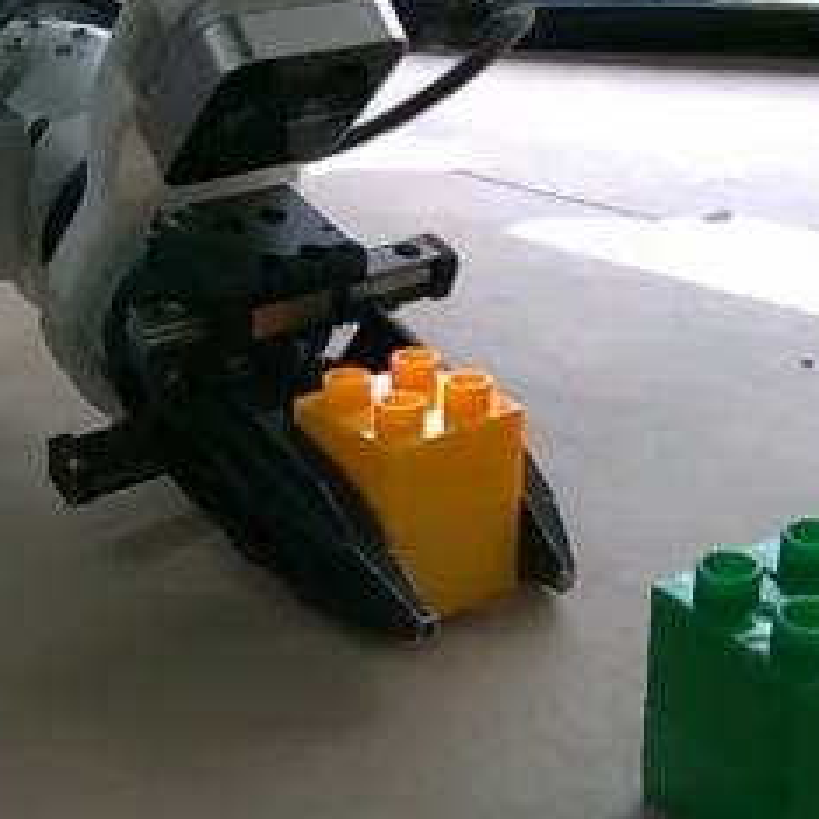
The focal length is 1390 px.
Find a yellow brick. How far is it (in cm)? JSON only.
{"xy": [425, 439], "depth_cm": 25.7}
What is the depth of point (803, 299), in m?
0.382
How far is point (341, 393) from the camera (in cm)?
26.8
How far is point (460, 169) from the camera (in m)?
0.529
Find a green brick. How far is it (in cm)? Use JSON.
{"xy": [792, 754], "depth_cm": 18.6}
